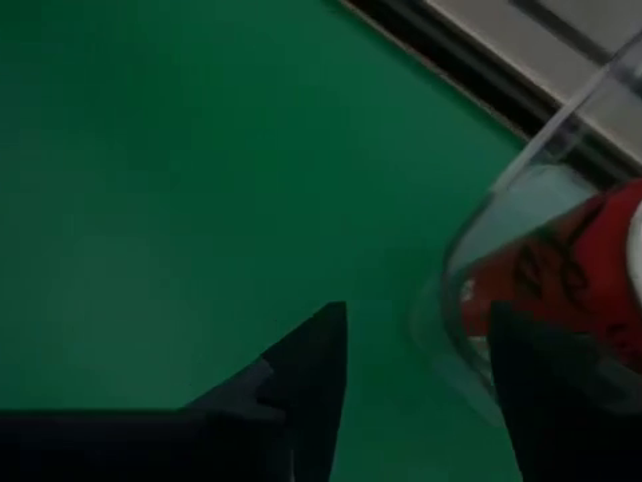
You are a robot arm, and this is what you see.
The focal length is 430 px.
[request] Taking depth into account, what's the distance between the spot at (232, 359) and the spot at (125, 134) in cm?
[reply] Roughly 13.4 centimeters in a straight line.
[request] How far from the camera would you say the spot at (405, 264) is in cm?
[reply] The camera is 23.2 centimeters from the spot at (405, 264).
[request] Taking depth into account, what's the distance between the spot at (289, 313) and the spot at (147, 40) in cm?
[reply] Looks like 17.7 centimeters.
